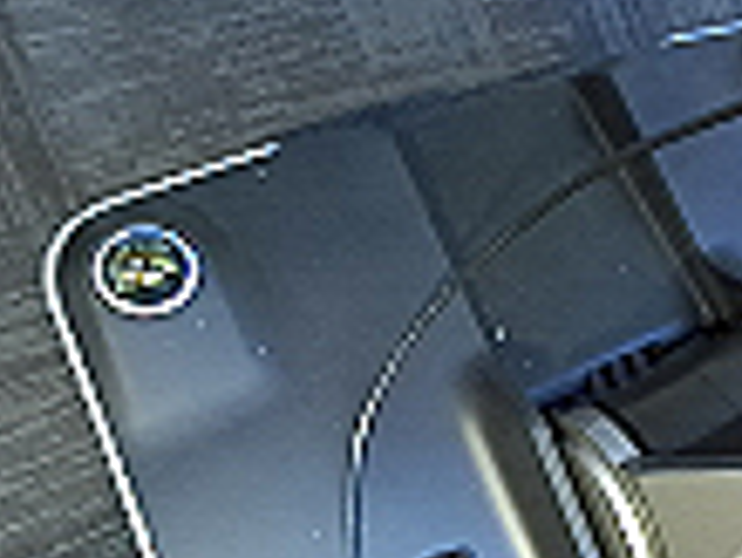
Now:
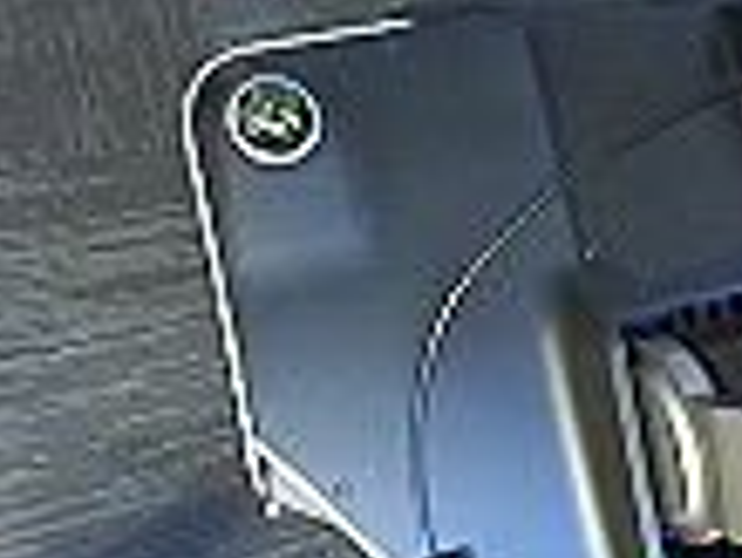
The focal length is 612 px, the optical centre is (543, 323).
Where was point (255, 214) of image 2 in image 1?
[139, 370]
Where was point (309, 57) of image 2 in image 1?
[175, 200]
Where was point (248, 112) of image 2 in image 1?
[116, 267]
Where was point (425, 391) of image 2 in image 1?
[355, 515]
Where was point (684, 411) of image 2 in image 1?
[615, 480]
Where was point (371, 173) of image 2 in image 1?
[258, 303]
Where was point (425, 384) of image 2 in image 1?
[353, 508]
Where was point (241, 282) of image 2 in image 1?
[133, 446]
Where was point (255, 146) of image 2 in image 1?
[130, 300]
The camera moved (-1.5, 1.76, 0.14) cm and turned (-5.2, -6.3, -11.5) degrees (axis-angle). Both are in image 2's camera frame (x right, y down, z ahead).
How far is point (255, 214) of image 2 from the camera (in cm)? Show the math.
Match in image 1: (139, 370)
Lens distortion: small
Without the rotation = (139, 370) rotated by (5.2, 6.3, 11.5) degrees = (232, 243)
Shift in y = 243 - 214 = 29 px
Pixels from centre = 243 - 323 = -80 px
Depth = (focal length · move down - pixels from centre · move ahead) / shift = (612 · 1.76 - (-80) · 0.14) / 29 = (1077.12 - (-11.2)) / 29 = 1088.32 / 29 = 37.5 cm
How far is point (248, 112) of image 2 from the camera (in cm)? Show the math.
Match in image 1: (116, 267)
Lens distortion: small
Without the rotation = (116, 267) rotated by (5.2, 6.3, 11.5) degrees = (226, 142)
Shift in y = 142 - 112 = 30 px
Pixels from centre = 142 - 323 = -181 px
Depth = (focal length · move down - pixels from centre · move ahead) / shift = (612 · 1.76 - (-181) · 0.14) / 30 = (1077.12 - (-25.34)) / 30 = 1102.46 / 30 = 36.7 cm
